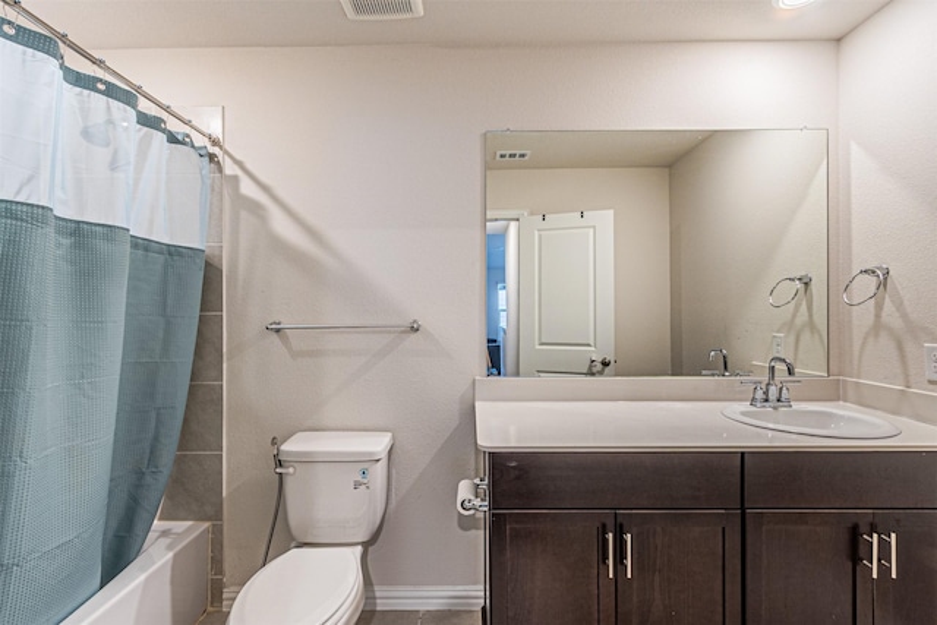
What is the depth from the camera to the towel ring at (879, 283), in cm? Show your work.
Edge pixels: (846, 304), (885, 265)
True size parallel to the image plane ≈ 20.1 cm
Apparent size = √((885 − 846)² + (304 − 265)²) = 55 px
Focal length ≈ 490 px
Depth = focal length × true size / apparent size = 490 × 20.1 / 55 = 179.1 cm
